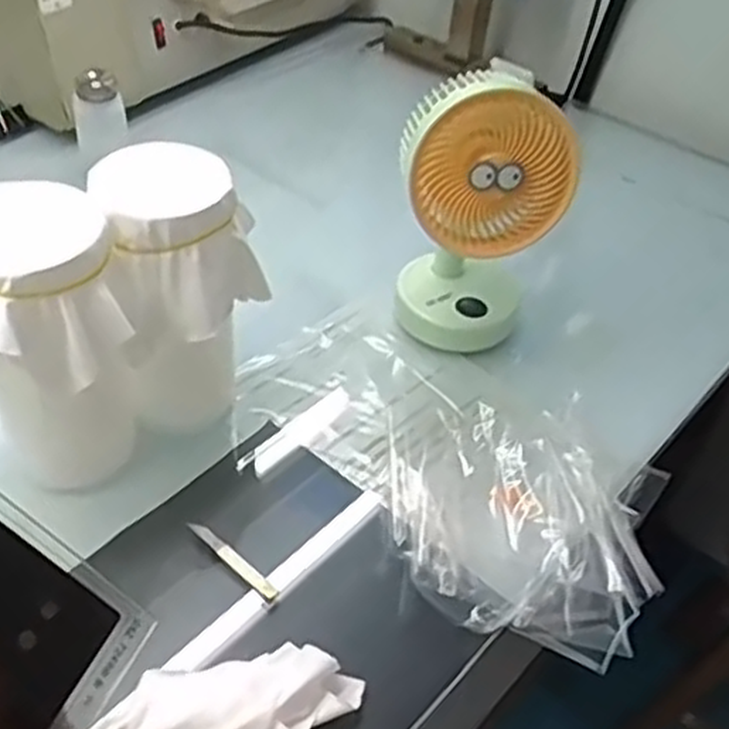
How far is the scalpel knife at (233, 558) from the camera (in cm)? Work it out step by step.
Edges: (192, 523), (276, 599)
Actual size parallel to the image plane ≈ 7.8 cm
Size in pixels = √((276 - 192)² + (599 - 523)²) = 113 px
Focal length ≈ 840 px
Depth = focal length · actual size / size in pixels = 840 · 7.8 / 113 = 58.0 cm
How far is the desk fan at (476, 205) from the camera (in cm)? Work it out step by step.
Edges: (493, 58), (485, 349)
Actual size parallel to the image plane ≈ 23.3 cm
Size in pixels = √((493 - 485)² + (349 - 58)²) = 291 px
Depth = focal length · actual size / size in pixels = 840 · 23.3 / 291 = 67.3 cm
